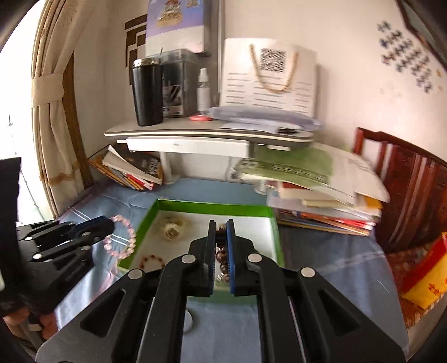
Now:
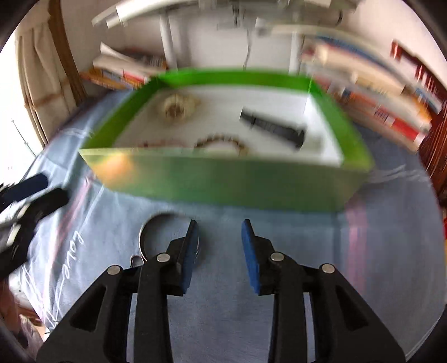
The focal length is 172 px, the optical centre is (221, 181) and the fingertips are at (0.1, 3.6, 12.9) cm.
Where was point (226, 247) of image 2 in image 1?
[208, 323]
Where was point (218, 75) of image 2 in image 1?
[203, 207]
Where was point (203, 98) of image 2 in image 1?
[192, 220]
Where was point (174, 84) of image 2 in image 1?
[171, 208]
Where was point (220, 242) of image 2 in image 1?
[204, 321]
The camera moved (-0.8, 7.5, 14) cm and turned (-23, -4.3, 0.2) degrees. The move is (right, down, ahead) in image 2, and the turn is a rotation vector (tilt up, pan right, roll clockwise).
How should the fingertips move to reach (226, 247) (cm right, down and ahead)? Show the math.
In image 1: (208, 323)
Lens distortion: too large to triangulate
Estimated depth ~ 14.9 cm
Right of the camera ~ 0.5 cm
Down from the camera ~ 6.0 cm
Offset = (right, down, depth) - fingertips = (0.5, 6.0, 14.9) - (0.1, 3.6, 12.9) = (0.4, 2.4, 2.0) cm
Would closing now pinch that exact spot? no
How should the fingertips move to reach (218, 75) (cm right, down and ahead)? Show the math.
In image 1: (203, 207)
Lens distortion: too large to triangulate
Estimated depth ~ 24.3 cm
Right of the camera ~ -0.4 cm
Down from the camera ~ -17.4 cm
Offset = (right, down, depth) - fingertips = (-0.4, -17.4, 24.3) - (0.1, 3.6, 12.9) = (-0.5, -21.0, 11.4) cm
Would closing now pinch that exact spot? no
